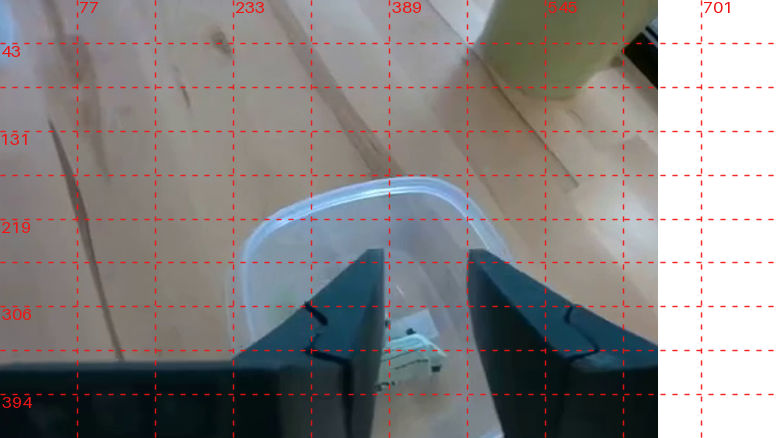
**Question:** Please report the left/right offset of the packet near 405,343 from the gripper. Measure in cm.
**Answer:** left by 0.6 cm

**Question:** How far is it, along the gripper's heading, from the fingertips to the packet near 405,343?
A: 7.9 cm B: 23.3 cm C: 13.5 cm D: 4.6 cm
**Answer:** D

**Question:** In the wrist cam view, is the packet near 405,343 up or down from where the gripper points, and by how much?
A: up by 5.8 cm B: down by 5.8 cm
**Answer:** B

